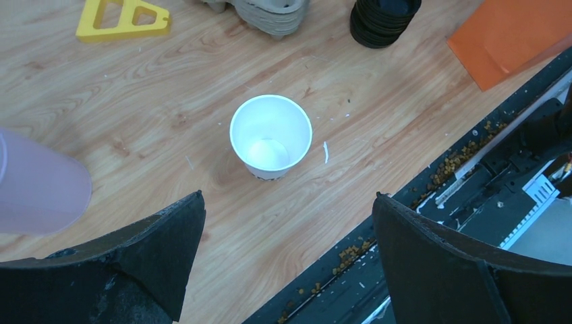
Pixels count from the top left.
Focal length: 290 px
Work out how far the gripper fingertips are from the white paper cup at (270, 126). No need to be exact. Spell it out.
Twenty-five centimetres.
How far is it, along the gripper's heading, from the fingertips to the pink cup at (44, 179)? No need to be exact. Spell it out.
Nine centimetres.
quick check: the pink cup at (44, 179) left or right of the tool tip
Left.
